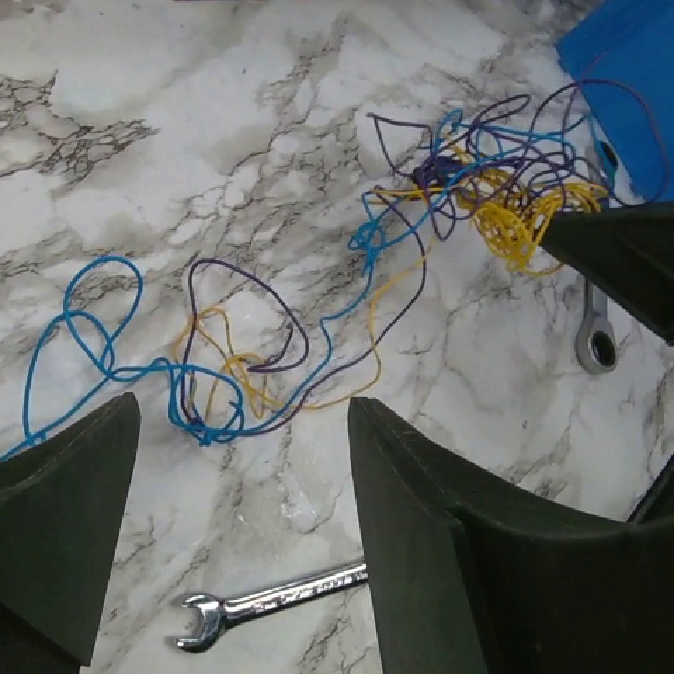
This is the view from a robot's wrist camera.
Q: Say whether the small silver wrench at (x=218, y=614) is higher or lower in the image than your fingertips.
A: lower
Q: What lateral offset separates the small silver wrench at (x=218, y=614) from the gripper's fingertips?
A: left 0.017 m
